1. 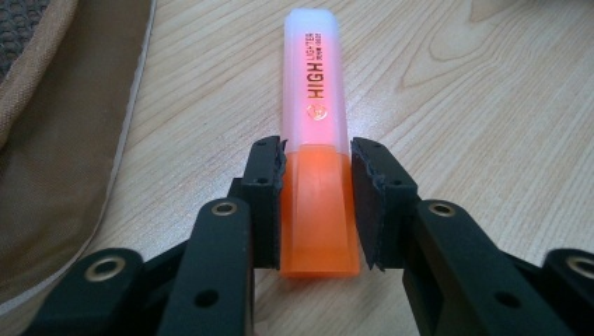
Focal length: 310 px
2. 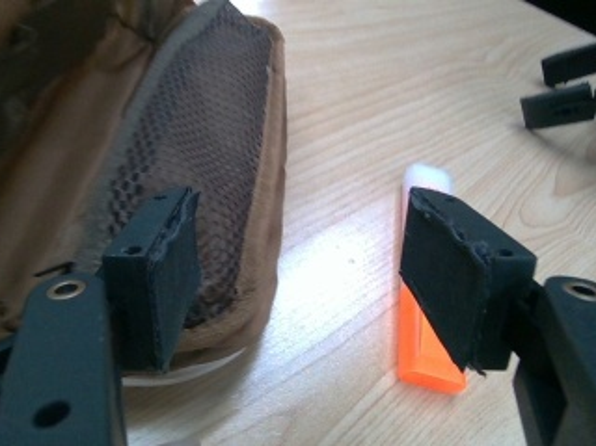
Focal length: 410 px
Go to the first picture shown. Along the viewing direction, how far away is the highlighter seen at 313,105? approx. 12 centimeters
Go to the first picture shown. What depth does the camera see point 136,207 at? approx. 11 centimeters
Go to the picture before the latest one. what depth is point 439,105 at approx. 14 centimeters
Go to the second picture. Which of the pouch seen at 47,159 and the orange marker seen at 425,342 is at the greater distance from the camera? the pouch
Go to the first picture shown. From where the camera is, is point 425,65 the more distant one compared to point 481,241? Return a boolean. true
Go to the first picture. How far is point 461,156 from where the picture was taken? approx. 13 centimeters
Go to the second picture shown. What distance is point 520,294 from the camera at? approx. 8 centimeters
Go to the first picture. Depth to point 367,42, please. approx. 15 centimeters
